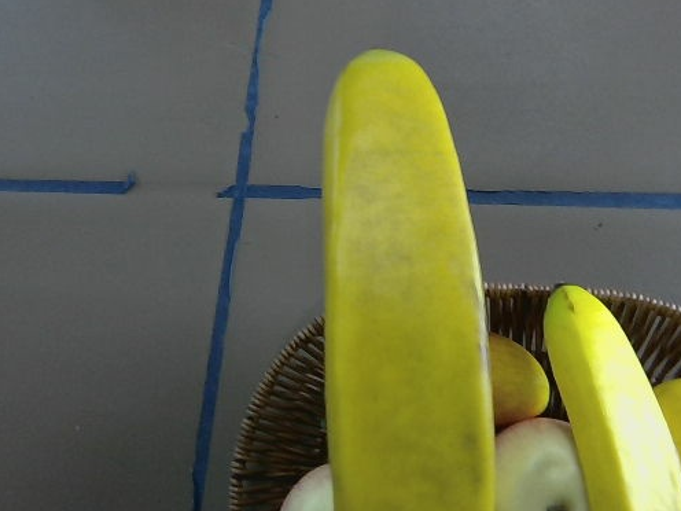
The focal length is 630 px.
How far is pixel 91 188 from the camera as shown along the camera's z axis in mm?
488

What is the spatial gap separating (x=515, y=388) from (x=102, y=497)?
0.28 metres

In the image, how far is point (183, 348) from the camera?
1.453 ft

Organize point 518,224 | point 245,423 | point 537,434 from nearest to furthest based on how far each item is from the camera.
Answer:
1. point 537,434
2. point 245,423
3. point 518,224

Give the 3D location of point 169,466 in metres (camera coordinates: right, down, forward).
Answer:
(-0.113, 0.139, 0.427)

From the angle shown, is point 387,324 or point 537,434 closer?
point 387,324

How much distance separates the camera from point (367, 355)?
118mm

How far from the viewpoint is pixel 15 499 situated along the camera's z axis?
44.8 centimetres

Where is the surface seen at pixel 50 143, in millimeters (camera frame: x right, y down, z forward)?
(-232, -89, 506)

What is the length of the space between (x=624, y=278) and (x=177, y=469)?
309 mm

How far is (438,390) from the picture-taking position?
0.377ft

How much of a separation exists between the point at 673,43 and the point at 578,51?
2.33 inches

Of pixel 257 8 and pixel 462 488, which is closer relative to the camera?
pixel 462 488

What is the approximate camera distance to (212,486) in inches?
16.44

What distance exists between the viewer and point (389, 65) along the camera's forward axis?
144mm

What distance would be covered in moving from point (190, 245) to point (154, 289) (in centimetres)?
4.0

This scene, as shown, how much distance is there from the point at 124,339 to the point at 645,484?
33.9cm

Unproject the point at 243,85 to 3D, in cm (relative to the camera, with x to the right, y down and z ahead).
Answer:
(-7.3, -12.8, 47.6)

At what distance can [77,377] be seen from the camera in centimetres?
45.7

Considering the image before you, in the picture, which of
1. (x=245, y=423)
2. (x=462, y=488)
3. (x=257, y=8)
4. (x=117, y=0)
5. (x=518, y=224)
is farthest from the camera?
(x=117, y=0)

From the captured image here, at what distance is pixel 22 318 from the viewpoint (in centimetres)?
47.7

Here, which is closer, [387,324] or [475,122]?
[387,324]

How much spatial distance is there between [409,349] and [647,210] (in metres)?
0.33
